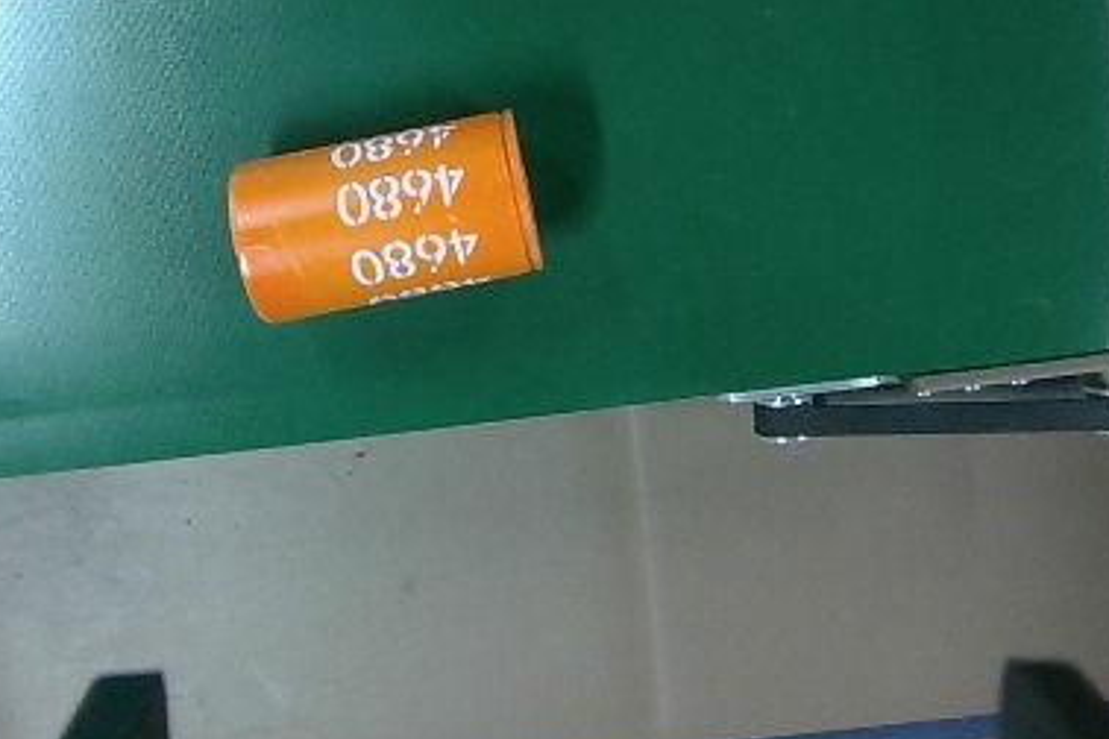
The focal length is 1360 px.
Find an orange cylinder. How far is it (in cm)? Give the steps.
Position in the image: (415, 212)
Edge pixels: (237, 246), (528, 190)
Size in the image = √((528 - 237)² + (246 - 190)²) = 296 px
Actual size ≈ 8.1 cm
Distance from the camera = focal length · actual size / size in the image = 1360 · 8.1 / 296 = 37.2 cm
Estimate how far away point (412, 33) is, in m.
0.39
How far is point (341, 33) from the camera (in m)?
0.39
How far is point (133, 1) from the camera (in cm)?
39.3
